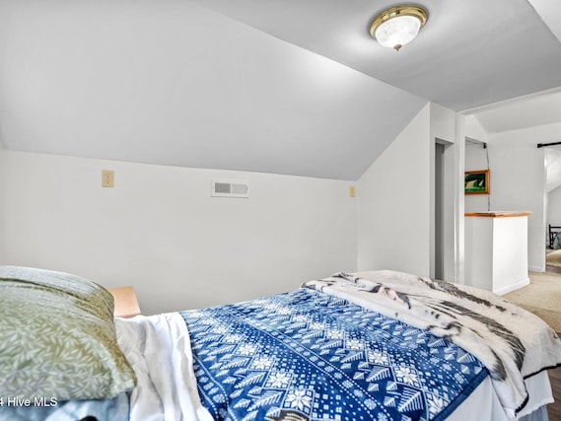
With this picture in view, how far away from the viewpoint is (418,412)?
32.1 inches

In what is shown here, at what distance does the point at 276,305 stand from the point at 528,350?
1.11 metres

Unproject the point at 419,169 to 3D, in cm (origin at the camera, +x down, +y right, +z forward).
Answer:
(-44, 148, 323)

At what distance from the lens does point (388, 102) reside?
2974 millimetres

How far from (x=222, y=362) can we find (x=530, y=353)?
120 centimetres

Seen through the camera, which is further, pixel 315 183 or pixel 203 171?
pixel 315 183

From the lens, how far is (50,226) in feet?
6.74

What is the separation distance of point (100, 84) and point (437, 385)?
226cm

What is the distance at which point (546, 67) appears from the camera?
242 centimetres

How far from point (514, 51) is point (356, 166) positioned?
1736 mm

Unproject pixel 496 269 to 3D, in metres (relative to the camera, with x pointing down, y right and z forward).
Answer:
(0.74, 2.69, 3.78)

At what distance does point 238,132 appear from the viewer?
2573mm

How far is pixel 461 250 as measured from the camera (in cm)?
349

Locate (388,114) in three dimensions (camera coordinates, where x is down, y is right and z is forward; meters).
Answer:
(-0.98, 1.12, 3.13)

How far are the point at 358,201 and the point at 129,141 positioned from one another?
2.67 metres

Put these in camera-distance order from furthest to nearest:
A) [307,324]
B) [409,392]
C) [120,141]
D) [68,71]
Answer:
[120,141] → [68,71] → [307,324] → [409,392]

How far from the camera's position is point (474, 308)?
149cm

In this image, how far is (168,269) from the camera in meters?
2.50

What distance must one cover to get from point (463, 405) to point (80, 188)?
7.96ft

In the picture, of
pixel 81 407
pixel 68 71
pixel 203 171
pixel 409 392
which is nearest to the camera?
pixel 81 407

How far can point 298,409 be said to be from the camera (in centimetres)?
79

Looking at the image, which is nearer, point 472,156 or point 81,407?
point 81,407
